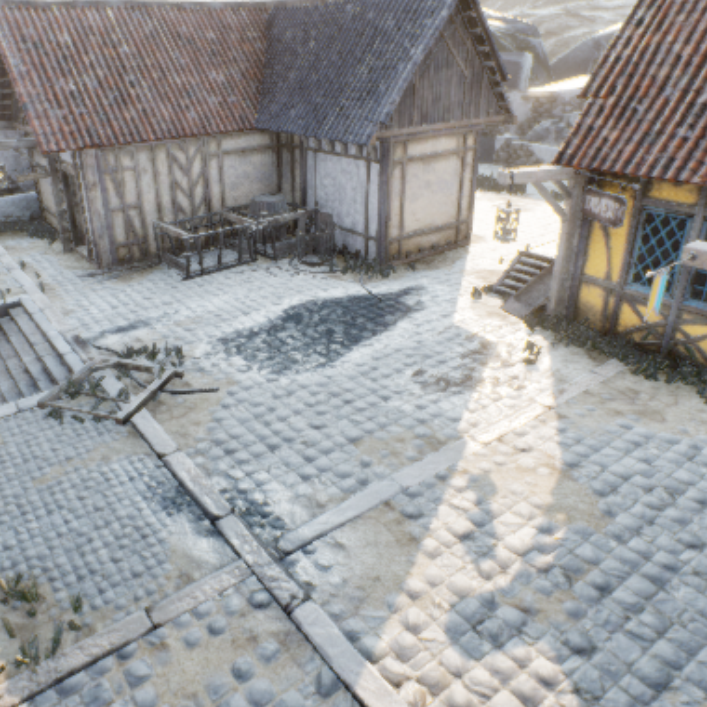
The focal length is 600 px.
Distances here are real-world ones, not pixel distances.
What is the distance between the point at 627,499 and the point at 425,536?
2447 mm

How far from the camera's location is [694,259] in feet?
20.7

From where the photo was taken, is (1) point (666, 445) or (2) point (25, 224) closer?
(1) point (666, 445)

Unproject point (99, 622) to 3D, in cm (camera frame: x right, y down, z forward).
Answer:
(-239, 250, 547)

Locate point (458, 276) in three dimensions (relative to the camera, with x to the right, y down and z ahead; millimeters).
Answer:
(2290, -1789, 13706)

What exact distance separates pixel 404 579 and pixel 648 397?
518 cm

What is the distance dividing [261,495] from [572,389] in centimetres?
505

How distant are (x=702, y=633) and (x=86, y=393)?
7810 mm

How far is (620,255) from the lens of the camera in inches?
400

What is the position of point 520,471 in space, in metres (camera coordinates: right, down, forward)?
(1.97, 1.40, 7.66)

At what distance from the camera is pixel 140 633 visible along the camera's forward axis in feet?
17.6

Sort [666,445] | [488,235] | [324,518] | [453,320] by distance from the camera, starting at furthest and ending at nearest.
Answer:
1. [488,235]
2. [453,320]
3. [666,445]
4. [324,518]

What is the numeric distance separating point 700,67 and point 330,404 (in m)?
7.40

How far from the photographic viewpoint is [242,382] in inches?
367

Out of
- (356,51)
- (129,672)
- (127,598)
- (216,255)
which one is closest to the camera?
(129,672)

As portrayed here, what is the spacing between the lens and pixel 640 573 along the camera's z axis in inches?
250

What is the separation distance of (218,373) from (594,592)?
597cm

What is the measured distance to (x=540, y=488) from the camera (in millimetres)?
7400

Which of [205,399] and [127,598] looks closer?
[127,598]

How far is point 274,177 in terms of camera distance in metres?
15.9

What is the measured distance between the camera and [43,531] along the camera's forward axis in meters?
6.41

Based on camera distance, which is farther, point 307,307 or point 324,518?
point 307,307

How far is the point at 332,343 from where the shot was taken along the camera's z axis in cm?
1061
